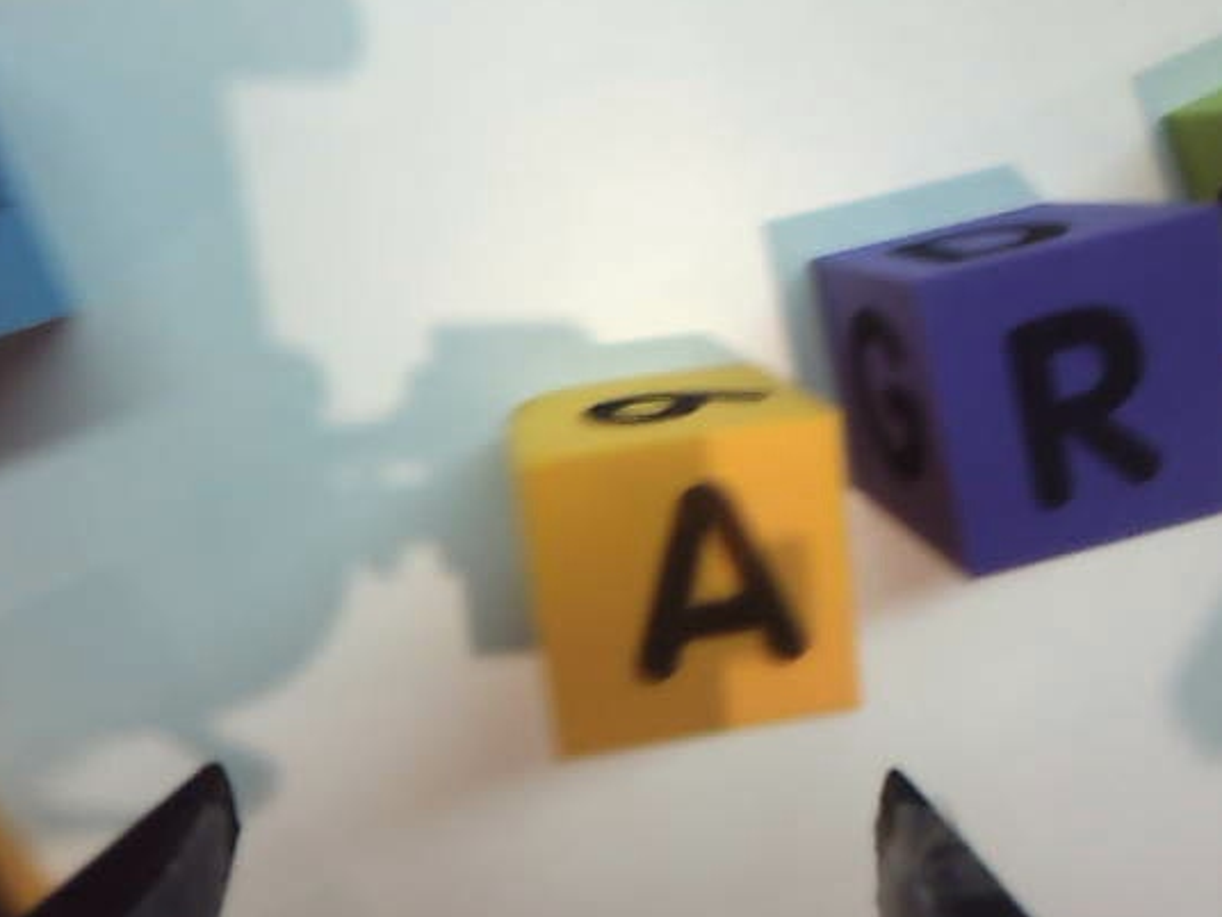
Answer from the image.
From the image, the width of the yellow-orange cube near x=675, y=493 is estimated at 5 centimeters.
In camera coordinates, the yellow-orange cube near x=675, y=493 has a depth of 15 centimeters.
